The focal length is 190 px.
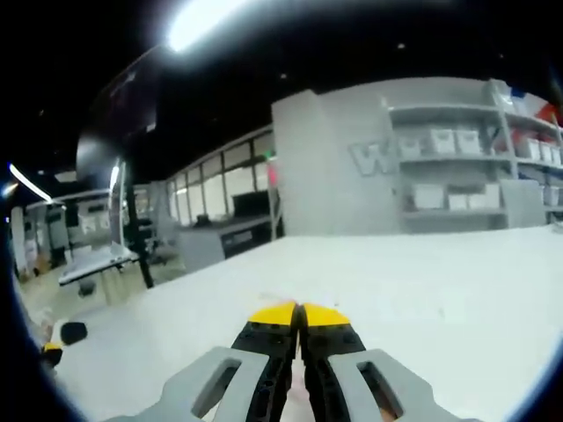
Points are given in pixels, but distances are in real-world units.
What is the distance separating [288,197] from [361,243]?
2.203m

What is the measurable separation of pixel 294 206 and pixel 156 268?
2546 mm

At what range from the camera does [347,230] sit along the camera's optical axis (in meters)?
2.643

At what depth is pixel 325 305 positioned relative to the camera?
13.68 inches

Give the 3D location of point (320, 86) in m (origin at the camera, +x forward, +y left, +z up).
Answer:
(2.406, -0.428, 2.101)

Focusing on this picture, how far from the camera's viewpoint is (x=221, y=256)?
6.719 ft

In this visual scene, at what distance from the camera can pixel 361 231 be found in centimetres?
255.5

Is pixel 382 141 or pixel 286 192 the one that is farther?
pixel 286 192

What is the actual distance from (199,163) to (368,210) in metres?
4.278

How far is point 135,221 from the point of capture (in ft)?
1.592

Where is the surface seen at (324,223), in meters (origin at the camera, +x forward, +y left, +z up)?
(2.774, -0.457, -0.078)

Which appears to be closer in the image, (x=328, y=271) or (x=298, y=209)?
(x=328, y=271)

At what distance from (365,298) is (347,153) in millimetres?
2510

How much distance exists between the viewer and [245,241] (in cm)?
233.1

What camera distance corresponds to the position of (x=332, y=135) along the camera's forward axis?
2.552 metres

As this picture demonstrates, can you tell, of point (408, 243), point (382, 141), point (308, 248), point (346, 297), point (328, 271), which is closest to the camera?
point (346, 297)

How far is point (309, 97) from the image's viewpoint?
2.519 meters

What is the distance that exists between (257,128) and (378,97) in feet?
7.790

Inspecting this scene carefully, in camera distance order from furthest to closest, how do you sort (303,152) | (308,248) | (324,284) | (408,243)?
(303,152) > (308,248) > (408,243) > (324,284)

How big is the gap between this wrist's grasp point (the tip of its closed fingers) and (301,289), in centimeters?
32.7

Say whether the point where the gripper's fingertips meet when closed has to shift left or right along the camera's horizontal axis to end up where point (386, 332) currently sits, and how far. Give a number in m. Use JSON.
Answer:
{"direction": "right", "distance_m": 0.136}

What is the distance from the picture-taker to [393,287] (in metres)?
0.364

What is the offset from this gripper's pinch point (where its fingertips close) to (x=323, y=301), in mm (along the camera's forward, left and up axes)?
(236, -51, -121)

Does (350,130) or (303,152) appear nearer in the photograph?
(350,130)

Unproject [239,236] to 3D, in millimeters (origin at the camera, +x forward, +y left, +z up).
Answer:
(2256, 673, -229)

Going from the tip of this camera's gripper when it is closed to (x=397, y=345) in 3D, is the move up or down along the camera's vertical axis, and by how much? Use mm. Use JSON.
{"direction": "down", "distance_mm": 129}

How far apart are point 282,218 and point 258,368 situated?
2.911 m
